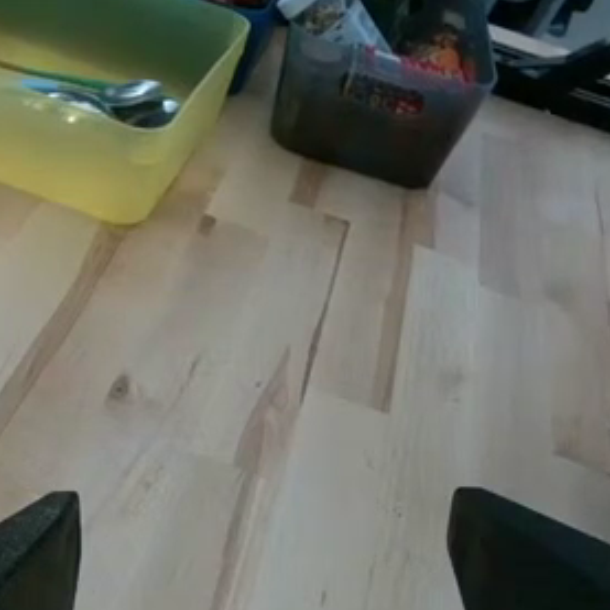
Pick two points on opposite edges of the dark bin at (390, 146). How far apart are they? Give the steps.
Actual size ~ 13.1 cm
Edge pixels: (285, 60), (484, 98)
Size in pixels = sqrt((484 - 285)**2 + (98 - 60)**2) = 203 px
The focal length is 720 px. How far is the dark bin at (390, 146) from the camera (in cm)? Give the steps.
Depth = focal length * actual size / size in pixels = 720 * 13.1 / 203 = 46.5 cm
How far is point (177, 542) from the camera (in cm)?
28.7
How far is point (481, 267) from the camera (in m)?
0.457
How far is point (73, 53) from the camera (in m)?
0.529
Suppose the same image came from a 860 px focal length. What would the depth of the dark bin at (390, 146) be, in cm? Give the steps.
Depth = focal length * actual size / size in pixels = 860 * 13.1 / 203 = 55.5 cm
